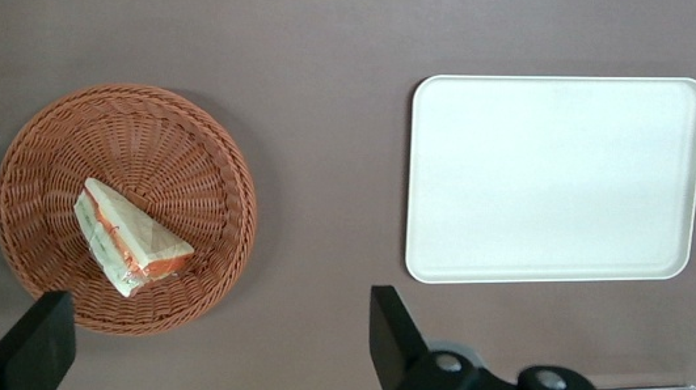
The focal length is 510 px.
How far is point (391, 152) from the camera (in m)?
0.63
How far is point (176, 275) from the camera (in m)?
0.63
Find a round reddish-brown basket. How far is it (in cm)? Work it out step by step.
Position in the image: (134, 138)
Opposite edges: (125, 85), (125, 334)
Apparent size = 334 - 85 = 249 px
Real size ≈ 28.9 cm
Distance = focal length × real size / apparent size = 510 × 28.9 / 249 = 59.2 cm
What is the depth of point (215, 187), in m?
0.61
